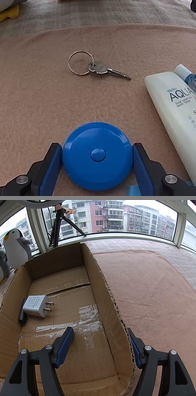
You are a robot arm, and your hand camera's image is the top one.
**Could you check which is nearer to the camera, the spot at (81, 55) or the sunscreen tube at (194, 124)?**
the sunscreen tube at (194, 124)

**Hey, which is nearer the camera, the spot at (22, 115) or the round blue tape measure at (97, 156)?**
the round blue tape measure at (97, 156)

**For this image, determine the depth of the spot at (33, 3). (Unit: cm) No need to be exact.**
about 24 cm

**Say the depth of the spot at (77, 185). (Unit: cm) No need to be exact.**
about 11 cm

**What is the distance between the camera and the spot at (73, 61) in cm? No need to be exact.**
about 17 cm

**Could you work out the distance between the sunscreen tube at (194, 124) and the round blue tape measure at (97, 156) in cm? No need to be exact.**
about 7 cm

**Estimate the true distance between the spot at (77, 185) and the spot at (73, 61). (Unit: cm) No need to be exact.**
about 12 cm

